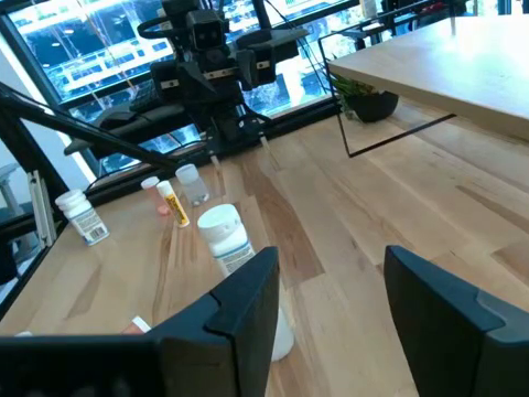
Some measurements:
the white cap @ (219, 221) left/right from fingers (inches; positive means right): -4
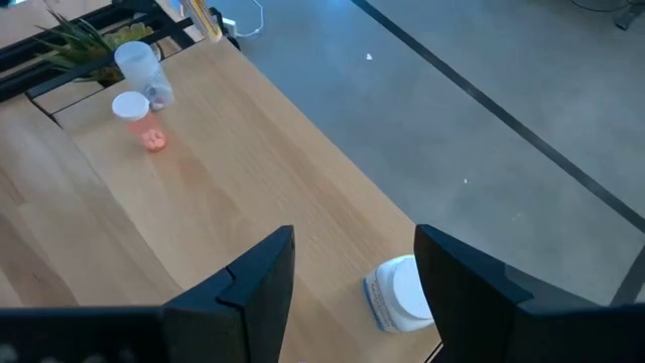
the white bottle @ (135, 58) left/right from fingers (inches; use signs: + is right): -7
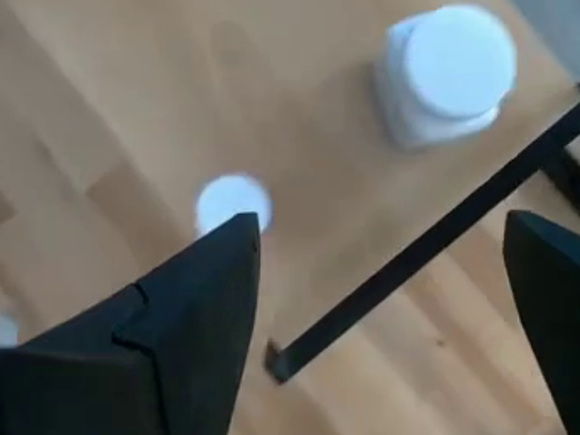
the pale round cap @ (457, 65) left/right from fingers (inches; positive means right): 1
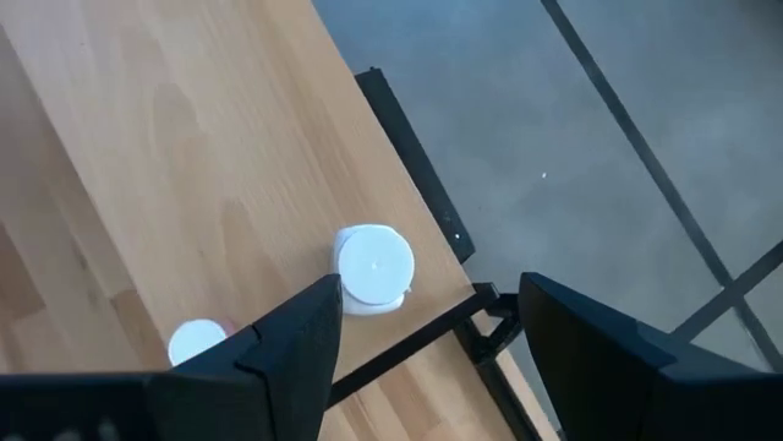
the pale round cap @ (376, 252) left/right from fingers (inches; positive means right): -1
